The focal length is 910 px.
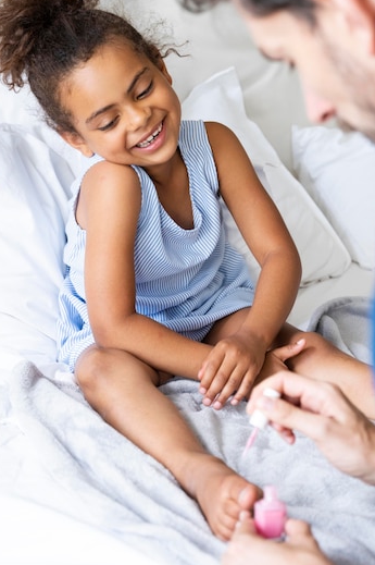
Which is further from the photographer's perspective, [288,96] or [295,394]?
[288,96]

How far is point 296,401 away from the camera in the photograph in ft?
3.64

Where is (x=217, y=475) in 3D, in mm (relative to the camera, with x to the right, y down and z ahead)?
(40, 253, 1204)

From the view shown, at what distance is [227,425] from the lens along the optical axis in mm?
1404

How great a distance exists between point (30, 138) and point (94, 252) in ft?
1.41

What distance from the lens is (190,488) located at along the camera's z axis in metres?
1.25

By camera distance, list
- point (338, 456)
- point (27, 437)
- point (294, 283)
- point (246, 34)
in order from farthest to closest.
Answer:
point (246, 34), point (294, 283), point (27, 437), point (338, 456)

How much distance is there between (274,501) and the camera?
40.1 inches

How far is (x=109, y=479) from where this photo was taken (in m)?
1.26

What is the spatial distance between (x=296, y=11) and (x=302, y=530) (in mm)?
534

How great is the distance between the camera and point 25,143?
6.11 feet

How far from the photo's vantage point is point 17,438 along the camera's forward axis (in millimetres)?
1428

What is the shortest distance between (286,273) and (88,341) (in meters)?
0.38

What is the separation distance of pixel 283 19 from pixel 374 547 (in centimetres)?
61

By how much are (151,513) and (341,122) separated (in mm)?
562

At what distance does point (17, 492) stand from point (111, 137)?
61cm

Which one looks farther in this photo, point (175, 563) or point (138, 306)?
point (138, 306)

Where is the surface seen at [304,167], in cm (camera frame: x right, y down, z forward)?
(29, -29, 227)

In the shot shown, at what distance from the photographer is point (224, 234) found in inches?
72.5

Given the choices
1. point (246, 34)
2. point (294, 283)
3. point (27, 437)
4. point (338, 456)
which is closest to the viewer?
point (338, 456)

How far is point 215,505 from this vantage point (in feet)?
3.80

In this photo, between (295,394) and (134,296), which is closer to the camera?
(295,394)

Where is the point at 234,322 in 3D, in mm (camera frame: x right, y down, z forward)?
(86, 74, 1677)
